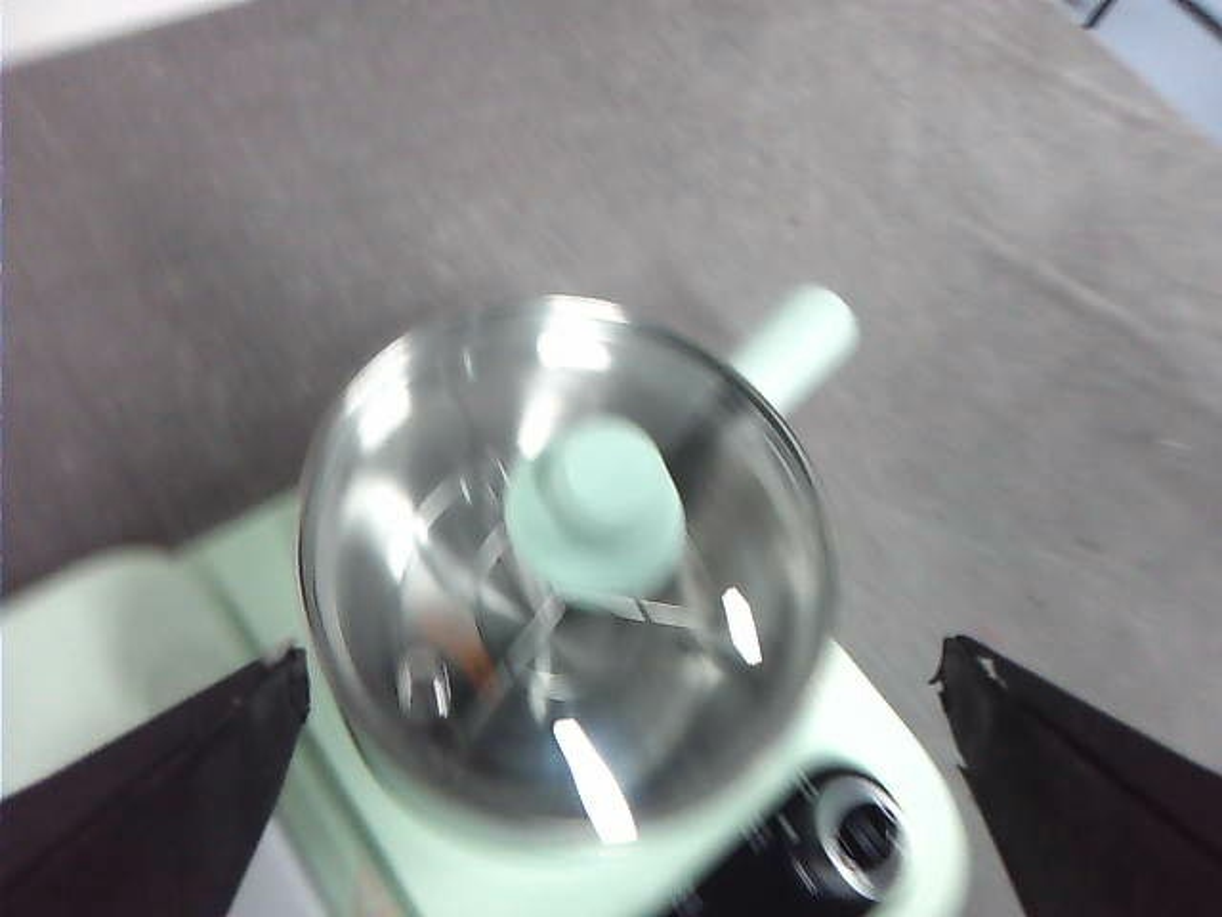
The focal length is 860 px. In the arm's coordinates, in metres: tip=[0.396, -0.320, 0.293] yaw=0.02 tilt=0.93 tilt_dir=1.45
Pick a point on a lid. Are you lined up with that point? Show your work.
Lid: pixel (566, 564)
Where the gripper would land if lowered straight down: (546, 814)
Gap right in the picture ~ -0.001 m
Gap up in the picture ~ 0.056 m
Picture right, in the arm's axes = (cos(yaw), sin(yaw)) = (cos(0.02), sin(0.02)) = (1.000, 0.020)
Picture up, in the arm's axes = (-sin(yaw), cos(yaw)) = (-0.020, 1.000)
Move = gap right * picture right + gap up * picture up = -0.001 * (1.000, 0.020) + 0.056 * (-0.020, 1.000) = (-0.002, 0.056) m
New position = tip + move = (0.396, -0.320) + (-0.002, 0.056) = (0.394, -0.264) m
Length of the move = sqrt((-0.002)**2 + 0.056**2) = 0.056 m
Lined up (within 0.02 m)? 0.056 >= 0.02, so no
